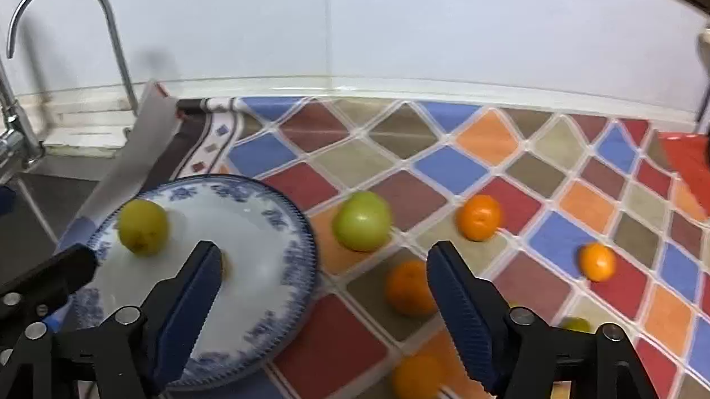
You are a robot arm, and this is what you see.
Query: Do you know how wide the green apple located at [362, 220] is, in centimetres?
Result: ~4.8 centimetres
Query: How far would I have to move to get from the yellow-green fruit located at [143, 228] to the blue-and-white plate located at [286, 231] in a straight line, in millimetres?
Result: ~122 millimetres
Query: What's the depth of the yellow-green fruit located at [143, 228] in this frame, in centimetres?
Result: ~25.5 centimetres
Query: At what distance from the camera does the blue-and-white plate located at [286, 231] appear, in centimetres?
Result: ~29.1 centimetres
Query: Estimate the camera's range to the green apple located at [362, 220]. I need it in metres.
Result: ~0.263 metres
